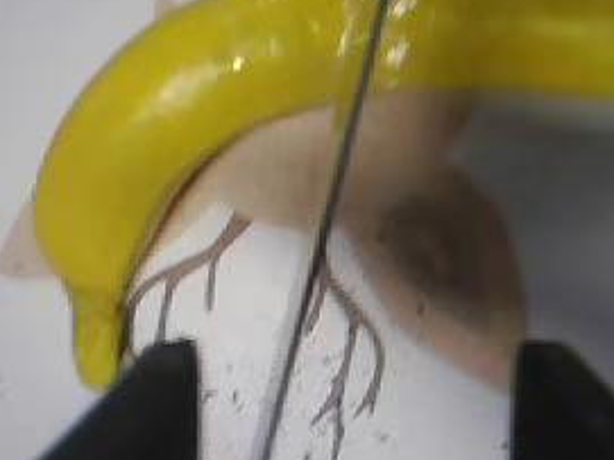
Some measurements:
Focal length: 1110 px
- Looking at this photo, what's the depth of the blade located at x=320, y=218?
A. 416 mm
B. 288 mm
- B
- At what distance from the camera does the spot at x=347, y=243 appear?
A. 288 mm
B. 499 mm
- A
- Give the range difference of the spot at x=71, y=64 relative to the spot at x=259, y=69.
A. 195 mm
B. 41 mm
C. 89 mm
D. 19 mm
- B
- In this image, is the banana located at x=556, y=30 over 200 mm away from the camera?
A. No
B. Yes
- B
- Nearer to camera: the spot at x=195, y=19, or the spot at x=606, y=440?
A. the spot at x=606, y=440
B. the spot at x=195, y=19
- A
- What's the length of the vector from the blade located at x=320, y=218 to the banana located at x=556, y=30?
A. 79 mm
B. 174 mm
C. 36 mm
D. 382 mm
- A
